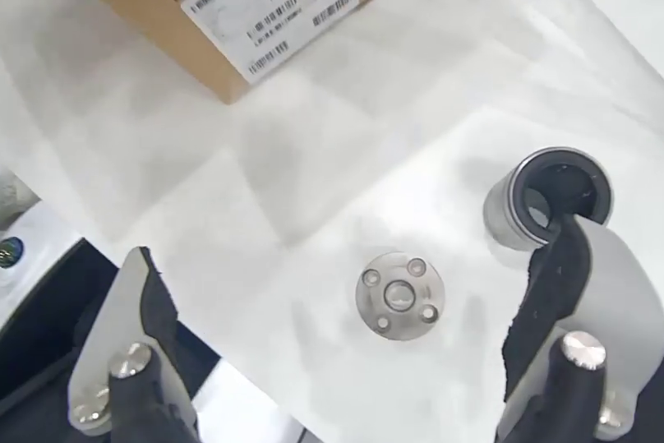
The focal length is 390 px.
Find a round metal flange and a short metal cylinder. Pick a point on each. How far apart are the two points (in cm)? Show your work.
Round metal flange: at (398, 288), depth ≈ 26.0 cm
Short metal cylinder: at (555, 182), depth ≈ 21.7 cm
Difference in the image plane ≈ 10.7 cm
Depth difference = 26.0 − 21.7 = 4.3 cm
Total distance = √(difference in the image plane² + depth difference²) = √(10.7² + 4.3²) = 11.5 cm
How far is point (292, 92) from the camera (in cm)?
29.4
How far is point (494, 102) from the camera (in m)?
0.272
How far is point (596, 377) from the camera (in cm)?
7.0
